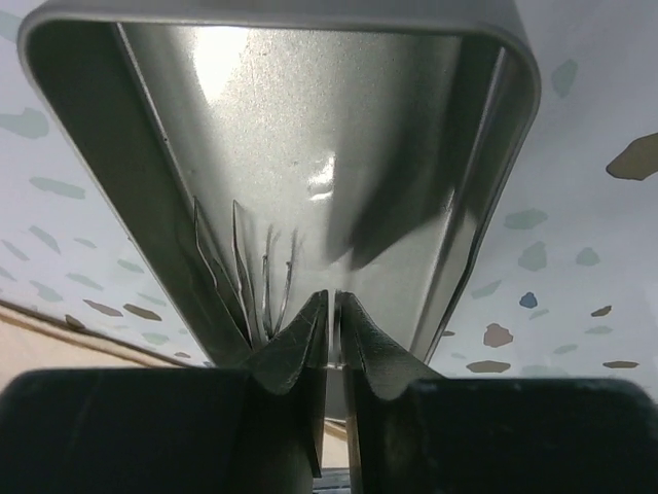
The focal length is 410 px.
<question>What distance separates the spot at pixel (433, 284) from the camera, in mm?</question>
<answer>Approx. 152 millimetres</answer>
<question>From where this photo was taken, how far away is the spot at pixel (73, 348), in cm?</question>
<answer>Approx. 24.4 centimetres</answer>
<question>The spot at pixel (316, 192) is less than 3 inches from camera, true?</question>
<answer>No</answer>
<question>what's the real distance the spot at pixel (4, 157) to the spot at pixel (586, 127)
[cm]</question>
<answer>Approx. 17.3 centimetres</answer>
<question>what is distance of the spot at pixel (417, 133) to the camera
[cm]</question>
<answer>Approx. 10.2 centimetres</answer>
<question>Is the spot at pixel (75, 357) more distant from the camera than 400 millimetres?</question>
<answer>No</answer>
